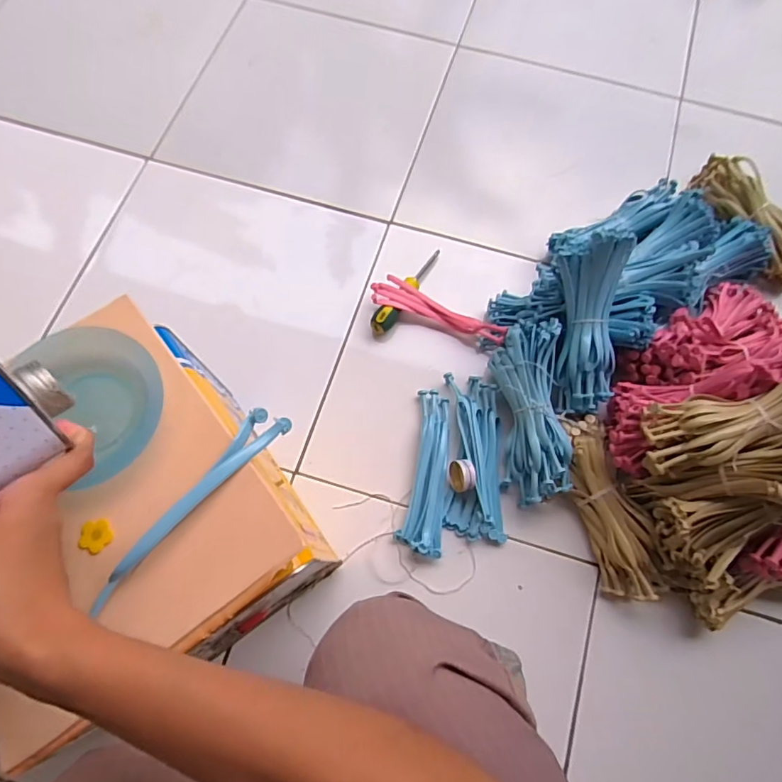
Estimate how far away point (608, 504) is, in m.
0.60
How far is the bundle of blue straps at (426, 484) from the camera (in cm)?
65.2
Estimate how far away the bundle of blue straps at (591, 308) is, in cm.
63.3
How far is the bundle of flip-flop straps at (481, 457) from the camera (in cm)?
65.1
